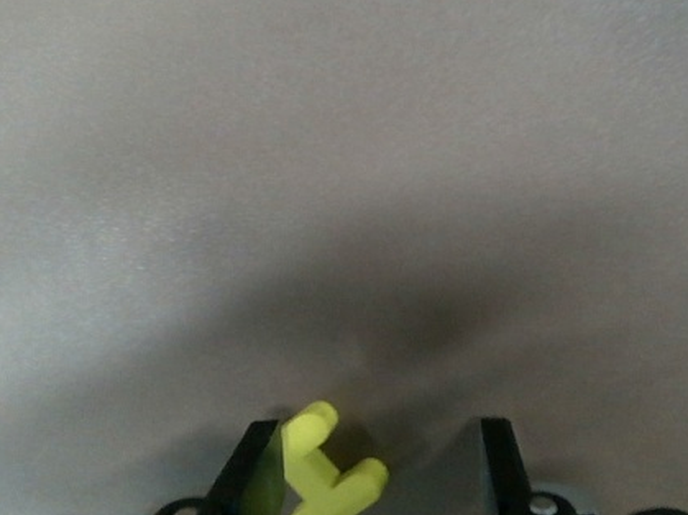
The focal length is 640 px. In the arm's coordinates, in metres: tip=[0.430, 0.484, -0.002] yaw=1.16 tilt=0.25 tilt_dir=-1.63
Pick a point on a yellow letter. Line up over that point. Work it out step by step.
Yellow letter: at (321, 473)
Spot straight below the gripper: (384, 439)
Gap right in the image ~ -0.013 m
Gap up in the image ~ -0.005 m
Image right, in the arm's axes = (cos(yaw), sin(yaw)) = (cos(1.16), sin(1.16)) = (0.399, 0.917)
Image up, in the arm's axes = (-sin(yaw), cos(yaw)) = (-0.917, 0.399)
Move = gap right * image right + gap up * image up = -0.013 * (0.399, 0.917) + (-0.005) * (-0.917, 0.399) = (-0.001, -0.014) m
Goal = tip + move = (0.430, 0.484) + (-0.001, -0.014) = (0.429, 0.470) m
Length of the move = sqrt((-0.001)**2 + (-0.014)**2) = 0.014 m
Lined up before the move (within 0.02 m)? 0.014 < 0.02, so yes
